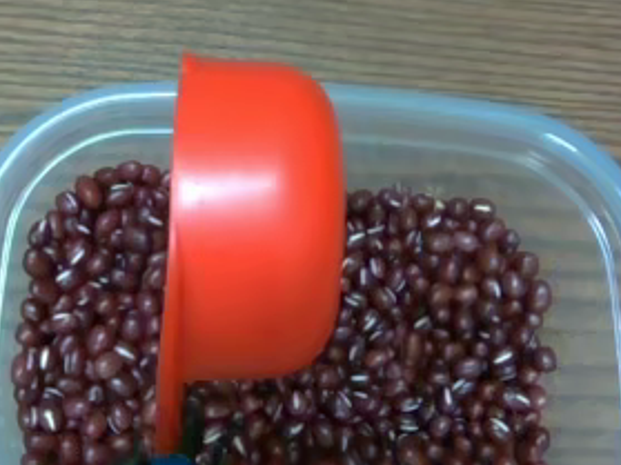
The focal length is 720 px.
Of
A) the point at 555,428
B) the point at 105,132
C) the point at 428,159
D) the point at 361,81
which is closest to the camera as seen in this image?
the point at 105,132

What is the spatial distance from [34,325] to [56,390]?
0.017 metres

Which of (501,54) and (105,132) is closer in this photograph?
(105,132)

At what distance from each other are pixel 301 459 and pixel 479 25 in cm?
16.9

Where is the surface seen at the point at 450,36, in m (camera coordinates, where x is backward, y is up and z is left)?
(-0.269, 0.070, -0.049)

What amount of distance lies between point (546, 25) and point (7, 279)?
0.212 meters

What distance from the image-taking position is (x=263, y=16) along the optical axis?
0.853ft

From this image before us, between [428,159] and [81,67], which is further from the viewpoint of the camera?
[81,67]

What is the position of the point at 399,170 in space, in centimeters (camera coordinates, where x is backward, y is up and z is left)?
(-19.4, 1.6, -2.2)

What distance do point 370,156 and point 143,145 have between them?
0.057 meters

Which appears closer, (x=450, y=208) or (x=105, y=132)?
(x=105, y=132)

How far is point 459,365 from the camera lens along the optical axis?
20.1cm

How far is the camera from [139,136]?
172mm

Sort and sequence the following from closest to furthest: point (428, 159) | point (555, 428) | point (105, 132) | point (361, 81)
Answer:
point (105, 132), point (428, 159), point (555, 428), point (361, 81)

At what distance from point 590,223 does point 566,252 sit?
0.209ft

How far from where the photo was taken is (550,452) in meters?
0.234

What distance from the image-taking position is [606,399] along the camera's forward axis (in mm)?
242

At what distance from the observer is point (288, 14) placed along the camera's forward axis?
0.859ft

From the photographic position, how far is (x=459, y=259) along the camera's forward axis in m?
0.204

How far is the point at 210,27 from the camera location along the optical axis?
0.839 ft

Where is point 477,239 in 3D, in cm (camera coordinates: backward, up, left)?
(-20.5, -0.2, -4.4)

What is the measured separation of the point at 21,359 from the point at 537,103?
195 mm

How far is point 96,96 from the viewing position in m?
0.161
